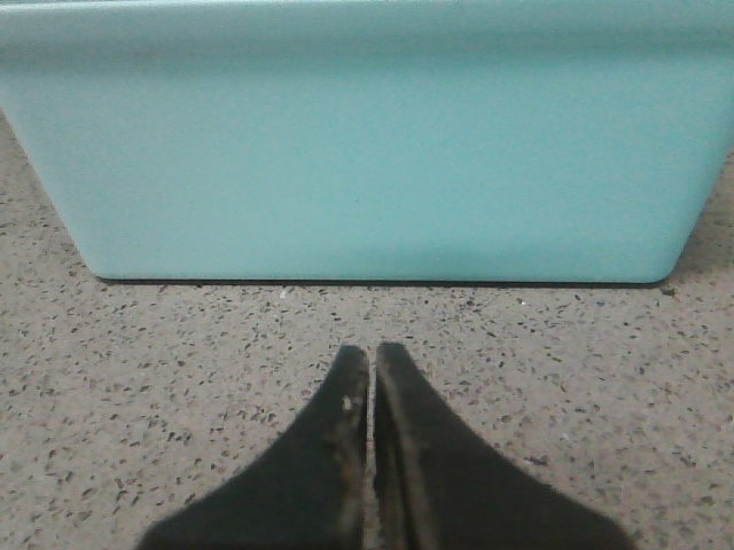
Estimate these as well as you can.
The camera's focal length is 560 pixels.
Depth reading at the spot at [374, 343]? Roughly 19.4 centimetres
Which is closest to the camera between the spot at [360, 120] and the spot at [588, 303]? The spot at [360, 120]
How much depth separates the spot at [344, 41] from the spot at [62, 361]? Roughly 3.9 centimetres
